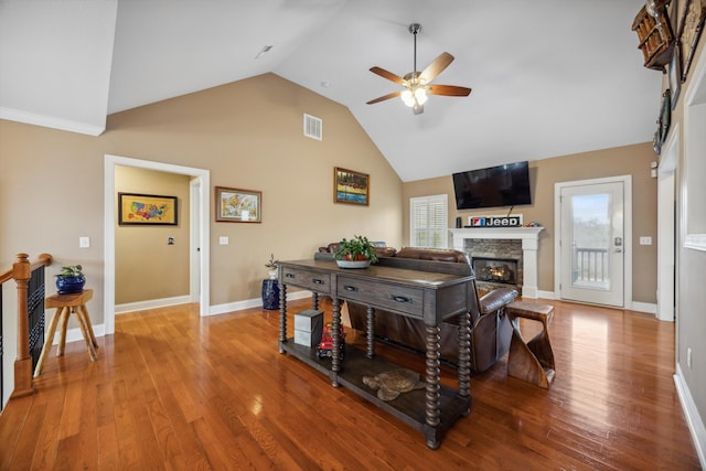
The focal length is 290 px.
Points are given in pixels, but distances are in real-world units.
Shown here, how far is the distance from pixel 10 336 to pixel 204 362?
2095 millimetres

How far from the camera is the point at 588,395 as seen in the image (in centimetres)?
209

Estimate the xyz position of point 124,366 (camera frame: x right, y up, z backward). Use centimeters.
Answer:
(-200, -115, -253)

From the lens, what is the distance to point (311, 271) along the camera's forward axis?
7.97ft

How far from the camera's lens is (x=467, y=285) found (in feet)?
6.16

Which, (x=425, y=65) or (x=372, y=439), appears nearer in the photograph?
(x=372, y=439)

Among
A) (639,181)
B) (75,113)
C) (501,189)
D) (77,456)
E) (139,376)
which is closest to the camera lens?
(77,456)

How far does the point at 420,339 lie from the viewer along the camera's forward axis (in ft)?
8.66

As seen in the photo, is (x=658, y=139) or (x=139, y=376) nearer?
(x=139, y=376)

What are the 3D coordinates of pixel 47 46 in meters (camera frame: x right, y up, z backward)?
(-1.99, 1.23, -1.89)

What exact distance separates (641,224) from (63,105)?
7.35 meters

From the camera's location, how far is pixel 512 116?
15.6 ft

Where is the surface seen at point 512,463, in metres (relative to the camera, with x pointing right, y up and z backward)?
(0.81, -1.16, -1.47)

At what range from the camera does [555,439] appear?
64.9 inches

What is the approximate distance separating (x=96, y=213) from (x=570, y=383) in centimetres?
494

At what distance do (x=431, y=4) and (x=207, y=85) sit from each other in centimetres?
302

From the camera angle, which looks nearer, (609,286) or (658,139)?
(658,139)

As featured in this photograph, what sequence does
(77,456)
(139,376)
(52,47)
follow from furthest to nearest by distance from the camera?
(139,376) > (52,47) > (77,456)

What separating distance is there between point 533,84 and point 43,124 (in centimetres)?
596

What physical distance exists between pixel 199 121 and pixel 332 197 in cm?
258

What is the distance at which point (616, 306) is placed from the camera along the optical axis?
4562 mm

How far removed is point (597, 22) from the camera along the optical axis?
10.3ft

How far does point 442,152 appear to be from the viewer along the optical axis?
608 cm
